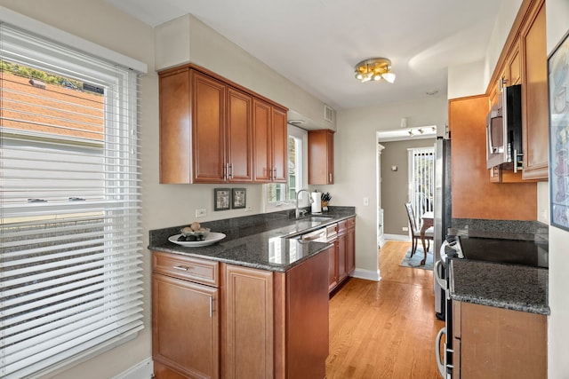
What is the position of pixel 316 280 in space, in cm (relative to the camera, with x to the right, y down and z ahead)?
(21, 61, 190)

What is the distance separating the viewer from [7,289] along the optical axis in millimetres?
1451

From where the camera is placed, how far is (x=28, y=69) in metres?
1.54

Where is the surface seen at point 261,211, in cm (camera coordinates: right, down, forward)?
(-27, 26, 332)

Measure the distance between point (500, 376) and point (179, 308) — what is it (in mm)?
1795

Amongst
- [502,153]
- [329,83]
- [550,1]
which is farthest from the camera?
[329,83]

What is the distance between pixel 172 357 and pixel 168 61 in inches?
84.5

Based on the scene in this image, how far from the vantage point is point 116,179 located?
188cm

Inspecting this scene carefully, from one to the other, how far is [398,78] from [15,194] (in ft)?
11.3

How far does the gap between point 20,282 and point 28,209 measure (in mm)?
383

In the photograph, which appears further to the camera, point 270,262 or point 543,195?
point 543,195

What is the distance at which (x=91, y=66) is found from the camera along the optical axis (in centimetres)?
179

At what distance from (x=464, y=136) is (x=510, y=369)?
2186 millimetres

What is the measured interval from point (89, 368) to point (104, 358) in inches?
3.6

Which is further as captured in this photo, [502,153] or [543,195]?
[543,195]

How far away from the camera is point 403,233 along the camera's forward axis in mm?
6879

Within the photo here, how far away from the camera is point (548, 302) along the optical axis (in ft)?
3.54

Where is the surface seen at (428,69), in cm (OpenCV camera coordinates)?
(151, -126, 298)

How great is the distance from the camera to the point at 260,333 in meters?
1.63

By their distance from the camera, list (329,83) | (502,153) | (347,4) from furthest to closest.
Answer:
(329,83) > (347,4) > (502,153)

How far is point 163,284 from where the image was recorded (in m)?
2.04

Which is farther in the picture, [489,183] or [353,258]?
[353,258]

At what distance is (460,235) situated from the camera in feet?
8.82
